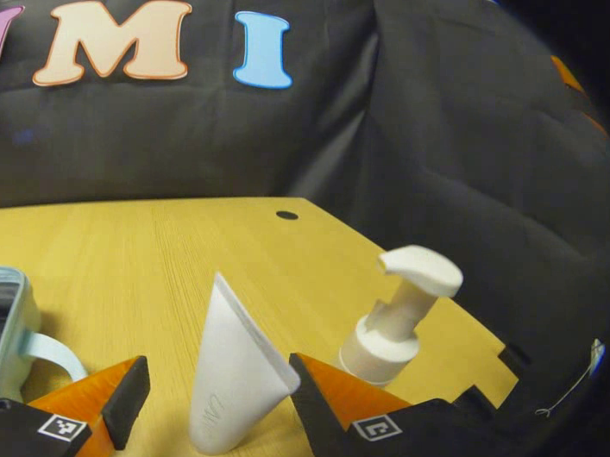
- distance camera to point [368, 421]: 70 millimetres
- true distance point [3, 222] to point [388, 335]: 683 millimetres
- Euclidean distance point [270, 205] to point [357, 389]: 618 millimetres
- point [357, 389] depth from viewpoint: 103 millimetres
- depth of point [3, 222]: 311 millimetres
